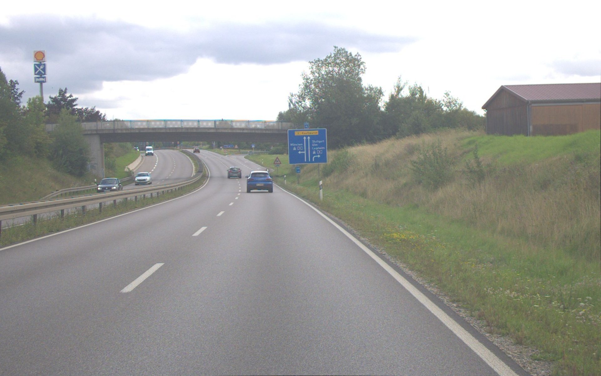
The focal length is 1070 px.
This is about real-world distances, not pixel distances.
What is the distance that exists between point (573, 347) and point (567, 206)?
15.6 meters

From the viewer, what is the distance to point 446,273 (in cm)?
1623

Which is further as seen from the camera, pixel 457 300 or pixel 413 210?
pixel 413 210

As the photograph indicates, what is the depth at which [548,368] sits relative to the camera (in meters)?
8.55

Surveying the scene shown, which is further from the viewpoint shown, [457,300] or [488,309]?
[457,300]

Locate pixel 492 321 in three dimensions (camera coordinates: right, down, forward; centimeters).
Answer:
(196, 138, 1084)

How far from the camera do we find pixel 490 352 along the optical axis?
909 cm

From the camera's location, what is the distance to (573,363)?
27.7 ft

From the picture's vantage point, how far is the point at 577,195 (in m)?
25.5

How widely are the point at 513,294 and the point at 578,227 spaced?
8.30 metres

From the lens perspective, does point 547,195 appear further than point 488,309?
Yes

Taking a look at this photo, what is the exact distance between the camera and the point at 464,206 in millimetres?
35663

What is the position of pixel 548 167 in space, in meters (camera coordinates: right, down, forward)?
(7.20, -0.49, 30.94)

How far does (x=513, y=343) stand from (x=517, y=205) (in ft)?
61.0

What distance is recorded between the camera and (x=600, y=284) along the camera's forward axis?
1528 centimetres

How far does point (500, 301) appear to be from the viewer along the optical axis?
1279 centimetres

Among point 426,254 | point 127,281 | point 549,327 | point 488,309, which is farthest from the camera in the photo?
point 426,254

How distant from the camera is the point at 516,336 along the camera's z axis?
32.9ft

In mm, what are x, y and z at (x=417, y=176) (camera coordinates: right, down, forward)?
(6081, -384, 54866)

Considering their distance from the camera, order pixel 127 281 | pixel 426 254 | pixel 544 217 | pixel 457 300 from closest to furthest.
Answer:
pixel 457 300 → pixel 127 281 → pixel 426 254 → pixel 544 217

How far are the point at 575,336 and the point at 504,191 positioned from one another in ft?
73.4

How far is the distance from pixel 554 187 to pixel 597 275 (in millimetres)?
11729

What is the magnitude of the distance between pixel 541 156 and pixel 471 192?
3.02 metres
